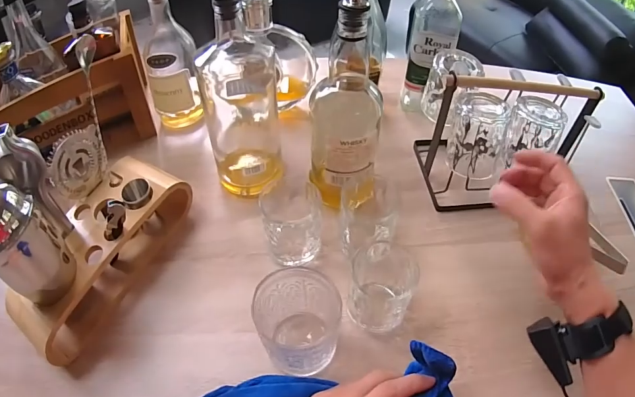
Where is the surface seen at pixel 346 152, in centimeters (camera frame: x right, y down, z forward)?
(3.1, -5.1, 44.0)

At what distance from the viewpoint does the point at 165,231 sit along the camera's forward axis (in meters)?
0.488

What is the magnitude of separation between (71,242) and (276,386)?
288 mm

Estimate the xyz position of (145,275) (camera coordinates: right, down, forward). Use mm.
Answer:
(-209, 86, 451)

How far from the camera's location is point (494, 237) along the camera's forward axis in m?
0.493

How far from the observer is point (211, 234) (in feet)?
1.620

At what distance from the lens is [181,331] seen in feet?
1.361

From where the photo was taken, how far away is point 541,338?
12.62 inches

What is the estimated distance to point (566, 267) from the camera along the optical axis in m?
0.292

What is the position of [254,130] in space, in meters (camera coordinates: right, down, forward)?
(-0.086, -0.094, 0.547)

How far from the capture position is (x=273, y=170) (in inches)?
20.82

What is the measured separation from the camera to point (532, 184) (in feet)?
1.229

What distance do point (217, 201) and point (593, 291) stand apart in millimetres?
451

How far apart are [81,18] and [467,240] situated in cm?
60.9

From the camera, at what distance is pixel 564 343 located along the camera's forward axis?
1.003ft
